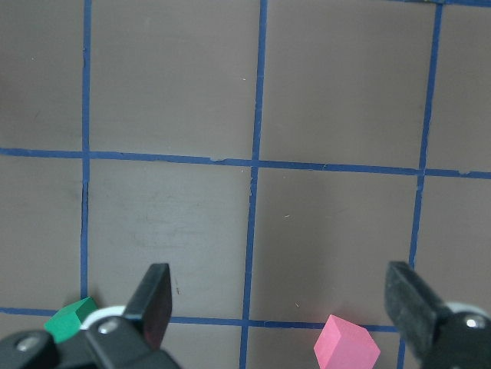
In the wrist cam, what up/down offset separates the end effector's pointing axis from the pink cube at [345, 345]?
235mm down
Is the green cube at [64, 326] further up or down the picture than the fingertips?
down
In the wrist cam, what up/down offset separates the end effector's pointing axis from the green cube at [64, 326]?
210mm down
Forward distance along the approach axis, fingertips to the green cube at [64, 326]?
268mm
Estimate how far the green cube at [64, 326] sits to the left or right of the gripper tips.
265mm left
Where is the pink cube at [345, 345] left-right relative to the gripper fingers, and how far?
106mm right
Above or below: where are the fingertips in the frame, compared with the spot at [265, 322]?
above
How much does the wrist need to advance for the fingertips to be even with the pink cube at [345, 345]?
273mm
